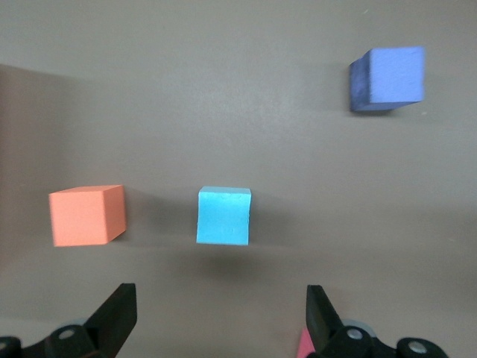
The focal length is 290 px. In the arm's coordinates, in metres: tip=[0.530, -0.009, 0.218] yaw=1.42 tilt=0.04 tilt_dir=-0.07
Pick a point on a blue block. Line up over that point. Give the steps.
Blue block: at (224, 216)
Where the gripper would land: (231, 217)
Offset right in the picture: about -0.007 m
Offset up in the picture: about 0.001 m
Picture right, in the arm's axes = (cos(yaw), sin(yaw)) = (cos(1.42), sin(1.42)) = (0.150, 0.989)
Picture up, in the arm's axes = (-sin(yaw), cos(yaw)) = (-0.989, 0.150)
Move = offset right * picture right + offset up * picture up = -0.007 * (0.150, 0.989) + 0.001 * (-0.989, 0.150) = (-0.002, -0.007) m
Target = tip + move = (0.530, -0.009) + (-0.002, -0.007) = (0.528, -0.016) m
Length of the move = sqrt((-0.002)^2 + (-0.007)^2) = 0.007 m
Lined up before the move (within 0.02 m)? 0.007 < 0.02, so yes
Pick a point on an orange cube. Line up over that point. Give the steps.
Orange cube: at (86, 215)
Where the gripper would land: (231, 217)
Offset right in the picture: about -0.166 m
Offset up in the picture: about 0.007 m
Picture right, in the arm's axes = (cos(yaw), sin(yaw)) = (cos(1.42), sin(1.42)) = (0.150, 0.989)
Picture up, in the arm's axes = (-sin(yaw), cos(yaw)) = (-0.989, 0.150)
Move = offset right * picture right + offset up * picture up = -0.166 * (0.150, 0.989) + 0.007 * (-0.989, 0.150) = (-0.032, -0.163) m
Target = tip + move = (0.530, -0.009) + (-0.032, -0.163) = (0.498, -0.172) m
Length of the move = sqrt((-0.032)^2 + (-0.163)^2) = 0.166 m
Lined up before the move (within 0.02 m)? 0.166 >= 0.02, so no
